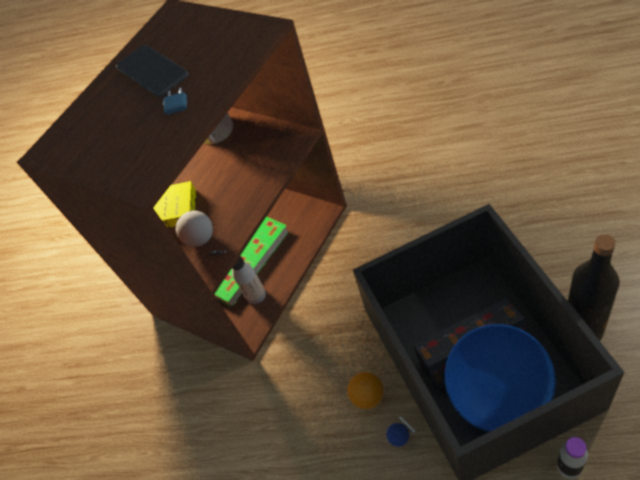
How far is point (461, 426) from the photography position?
3.923ft

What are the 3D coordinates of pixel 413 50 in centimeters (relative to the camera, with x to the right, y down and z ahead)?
(26.4, -53.6, 182.2)

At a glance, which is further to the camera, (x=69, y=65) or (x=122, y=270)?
(x=69, y=65)

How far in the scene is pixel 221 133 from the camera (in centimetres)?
136.1

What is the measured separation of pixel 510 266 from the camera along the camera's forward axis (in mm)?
1275

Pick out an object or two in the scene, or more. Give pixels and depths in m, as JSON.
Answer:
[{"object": "bottle", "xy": [248, 281], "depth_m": 1.364}]

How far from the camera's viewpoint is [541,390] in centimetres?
114.8

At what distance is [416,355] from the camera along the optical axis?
4.247 ft

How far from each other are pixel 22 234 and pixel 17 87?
26.10 inches

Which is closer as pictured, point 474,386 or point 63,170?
point 63,170

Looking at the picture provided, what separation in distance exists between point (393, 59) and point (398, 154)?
0.360 metres

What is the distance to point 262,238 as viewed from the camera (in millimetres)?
1501

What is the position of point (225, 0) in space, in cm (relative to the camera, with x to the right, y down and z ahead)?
(-31.8, -80.5, 216.5)

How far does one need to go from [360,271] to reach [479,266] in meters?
0.300

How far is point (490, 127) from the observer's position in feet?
5.246

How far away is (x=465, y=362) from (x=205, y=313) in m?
0.500

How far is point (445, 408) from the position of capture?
4.006ft
